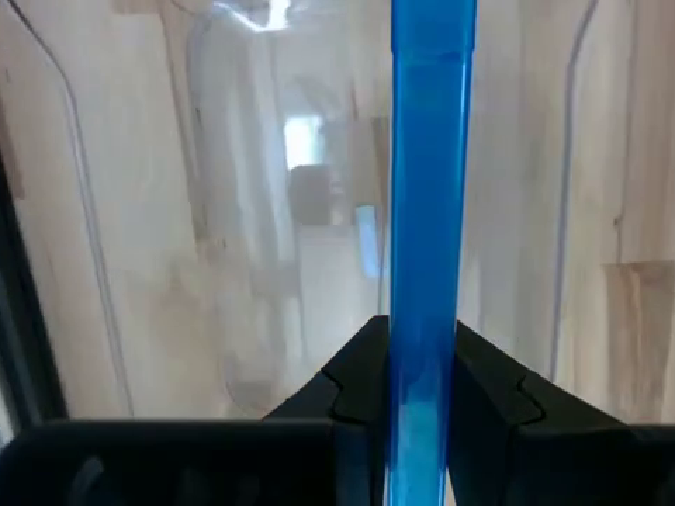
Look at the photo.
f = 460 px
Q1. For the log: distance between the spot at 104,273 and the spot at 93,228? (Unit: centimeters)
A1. About 2.5 centimeters, straight-line.

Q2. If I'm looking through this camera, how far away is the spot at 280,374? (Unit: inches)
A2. Looks like 10.6 inches.

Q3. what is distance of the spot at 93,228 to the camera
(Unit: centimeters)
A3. I'd estimate 25.6 centimeters.

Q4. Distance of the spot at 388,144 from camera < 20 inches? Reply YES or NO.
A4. YES

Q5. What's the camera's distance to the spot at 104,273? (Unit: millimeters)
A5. The camera is 262 millimeters from the spot at 104,273.

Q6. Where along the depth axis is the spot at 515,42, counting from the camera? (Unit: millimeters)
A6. That's 213 millimeters.

